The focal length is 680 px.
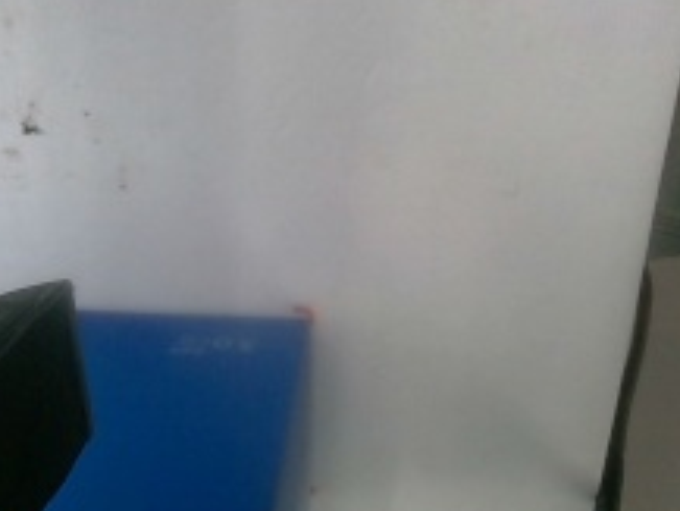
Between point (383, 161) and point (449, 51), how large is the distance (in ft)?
0.161

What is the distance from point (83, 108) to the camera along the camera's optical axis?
275mm

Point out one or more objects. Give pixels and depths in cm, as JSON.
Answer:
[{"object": "box", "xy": [155, 437], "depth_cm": 22.0}]

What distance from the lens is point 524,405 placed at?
313mm

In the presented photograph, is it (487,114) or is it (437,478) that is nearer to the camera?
(487,114)

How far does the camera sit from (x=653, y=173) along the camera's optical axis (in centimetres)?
27.7

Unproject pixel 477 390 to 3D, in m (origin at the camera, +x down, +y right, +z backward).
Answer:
(0.062, 0.064, -0.312)

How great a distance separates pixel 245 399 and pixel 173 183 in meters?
0.098

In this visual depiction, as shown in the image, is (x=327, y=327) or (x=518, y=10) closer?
(x=518, y=10)

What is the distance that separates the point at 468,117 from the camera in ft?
0.891

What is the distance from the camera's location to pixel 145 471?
0.667 ft

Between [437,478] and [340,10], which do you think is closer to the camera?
[340,10]

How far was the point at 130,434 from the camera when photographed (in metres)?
0.221

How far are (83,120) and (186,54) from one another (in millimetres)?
51

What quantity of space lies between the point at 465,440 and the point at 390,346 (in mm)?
62

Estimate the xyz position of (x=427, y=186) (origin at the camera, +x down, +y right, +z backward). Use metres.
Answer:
(-0.028, 0.036, -0.281)

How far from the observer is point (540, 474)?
1.069 ft

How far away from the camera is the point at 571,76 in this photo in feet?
0.872
